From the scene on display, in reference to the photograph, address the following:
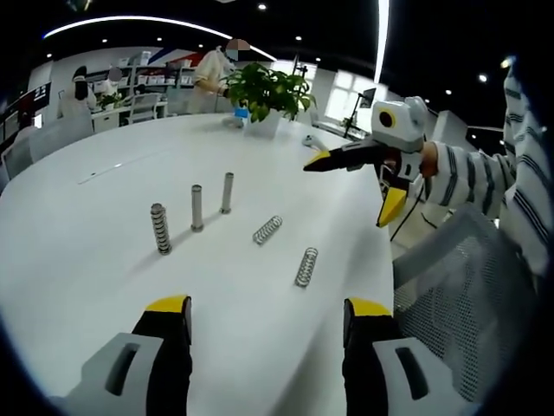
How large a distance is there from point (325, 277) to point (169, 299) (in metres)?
0.166

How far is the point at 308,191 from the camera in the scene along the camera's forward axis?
1.229 feet

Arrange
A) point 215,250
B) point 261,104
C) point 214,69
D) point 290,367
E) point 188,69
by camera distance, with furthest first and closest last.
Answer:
point 188,69
point 214,69
point 261,104
point 215,250
point 290,367

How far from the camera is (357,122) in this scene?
2665 millimetres

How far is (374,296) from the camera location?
183 millimetres

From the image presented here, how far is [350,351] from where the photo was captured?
0.215ft

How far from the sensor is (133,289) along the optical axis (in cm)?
12.7

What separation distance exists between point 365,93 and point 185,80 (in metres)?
4.586

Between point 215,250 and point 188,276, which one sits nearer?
point 188,276

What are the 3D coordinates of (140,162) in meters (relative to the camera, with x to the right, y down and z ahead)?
(-0.312, -0.126, 0.338)

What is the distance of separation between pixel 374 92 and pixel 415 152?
2.779m

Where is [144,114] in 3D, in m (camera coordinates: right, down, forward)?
(-2.011, -1.593, 2.039)

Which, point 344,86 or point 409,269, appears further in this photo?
point 344,86

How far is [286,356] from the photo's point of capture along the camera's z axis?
0.118m

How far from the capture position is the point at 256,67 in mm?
583

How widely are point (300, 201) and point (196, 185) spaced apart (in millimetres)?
199

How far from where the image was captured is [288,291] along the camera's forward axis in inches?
6.85
